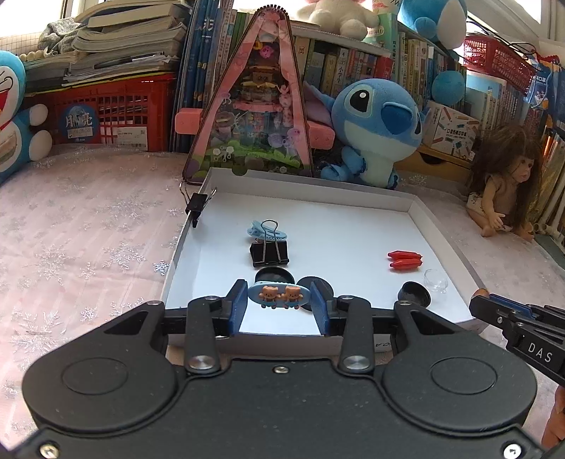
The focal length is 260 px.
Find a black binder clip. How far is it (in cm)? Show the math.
Position in the image: (267, 252)
Endpoints: (250, 245), (285, 240)
Span in pixels = sqrt((285 - 250)^2 + (245 - 240)^2) = 35 px
Physical span ≈ 3.3 cm
Depth = focal length * physical span / span in pixels = 260 * 3.3 / 35 = 24.5 cm
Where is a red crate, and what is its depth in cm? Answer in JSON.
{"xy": [112, 113], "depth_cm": 35.9}
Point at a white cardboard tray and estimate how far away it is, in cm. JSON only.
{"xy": [342, 230], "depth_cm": 31.3}
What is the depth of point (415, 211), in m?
0.359
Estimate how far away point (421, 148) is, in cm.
45.7
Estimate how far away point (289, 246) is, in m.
0.273
